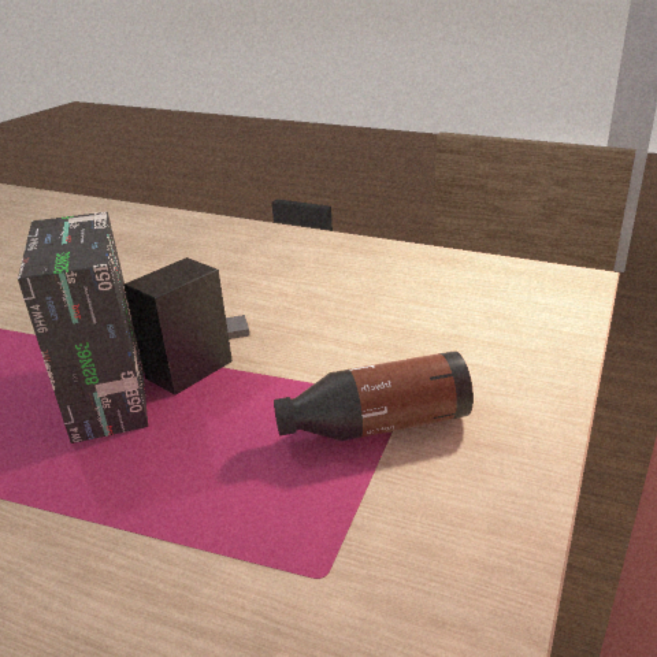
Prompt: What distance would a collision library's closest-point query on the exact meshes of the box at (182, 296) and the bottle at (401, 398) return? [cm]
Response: 11 cm.

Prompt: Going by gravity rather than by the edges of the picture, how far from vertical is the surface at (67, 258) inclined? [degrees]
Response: 90 degrees.

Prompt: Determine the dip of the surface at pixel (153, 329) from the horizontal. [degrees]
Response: 89 degrees.

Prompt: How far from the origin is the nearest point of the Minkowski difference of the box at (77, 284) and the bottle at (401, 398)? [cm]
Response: 11 cm.

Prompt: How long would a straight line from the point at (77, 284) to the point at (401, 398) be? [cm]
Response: 26 cm.

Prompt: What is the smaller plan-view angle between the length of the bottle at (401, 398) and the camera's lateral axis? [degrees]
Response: 13 degrees.

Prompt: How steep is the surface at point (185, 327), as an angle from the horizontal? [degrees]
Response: 90 degrees.

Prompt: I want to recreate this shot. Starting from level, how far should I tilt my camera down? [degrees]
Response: 31 degrees.

